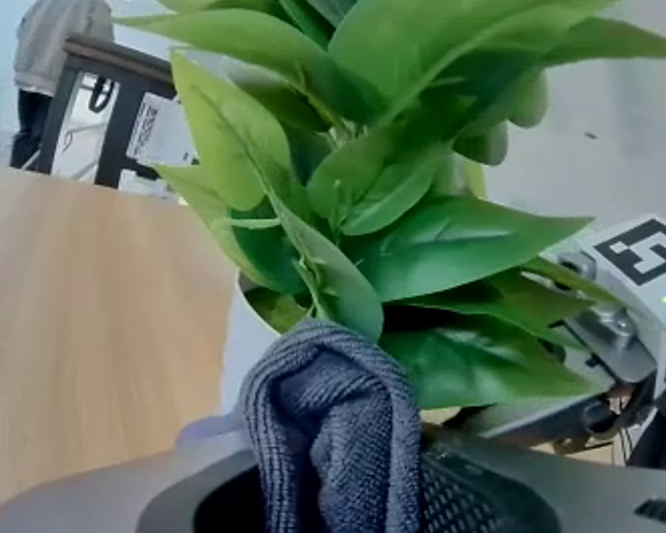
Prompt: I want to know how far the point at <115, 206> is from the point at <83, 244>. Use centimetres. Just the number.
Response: 17.1

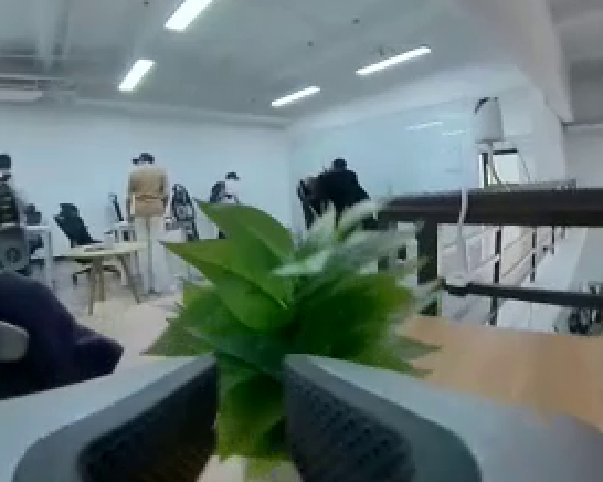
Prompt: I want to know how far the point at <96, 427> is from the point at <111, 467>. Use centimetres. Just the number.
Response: 1.0

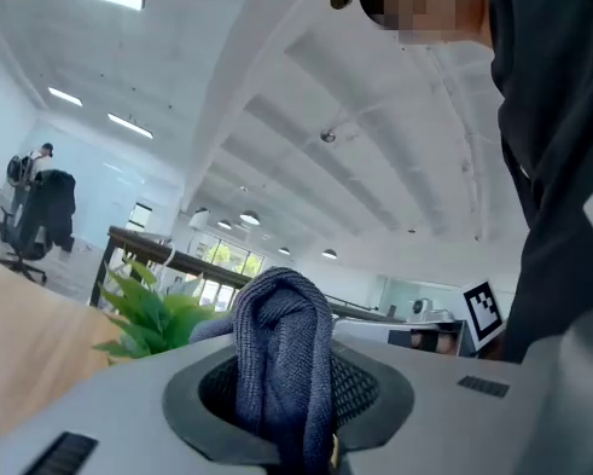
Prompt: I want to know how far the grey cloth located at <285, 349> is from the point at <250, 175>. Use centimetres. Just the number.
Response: 485.3

